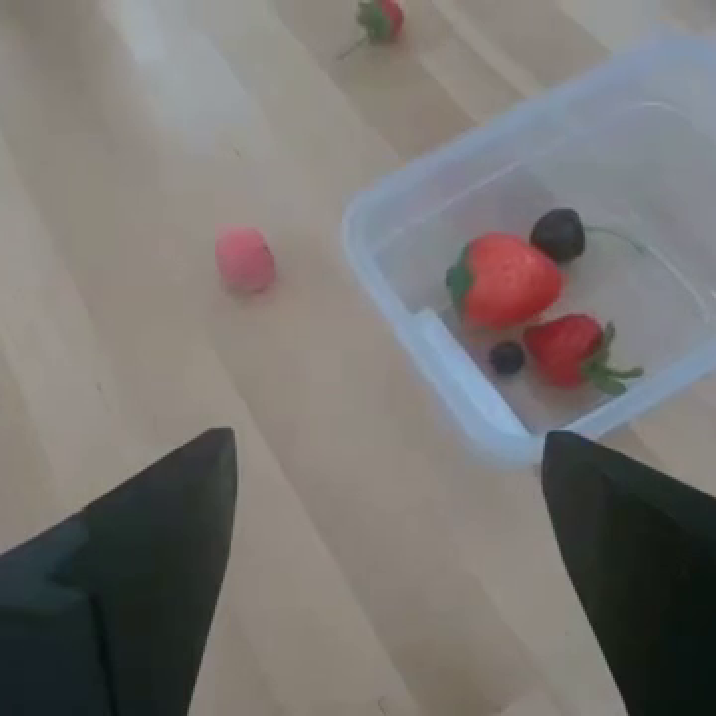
Scanning the photo from its left edge to its right, does the centre come after or before the red strawberry near (x=569, y=345)?
=> before
Seen from the wrist camera, if the gripper carried a box over to the red strawberry near (x=569, y=345), which way would the gripper move, right or left?
=> right
